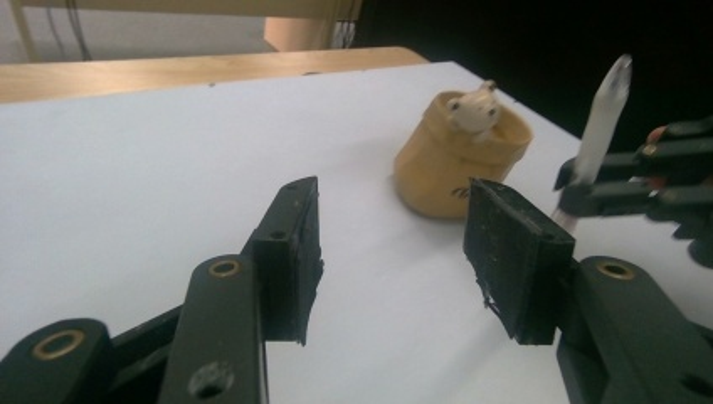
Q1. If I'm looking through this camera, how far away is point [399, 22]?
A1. Roughly 105.4 cm from the viewpoint.

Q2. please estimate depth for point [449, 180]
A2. Estimated at 25.9 cm.

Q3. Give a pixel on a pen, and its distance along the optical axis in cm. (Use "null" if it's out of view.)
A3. [607, 105], 16.2 cm

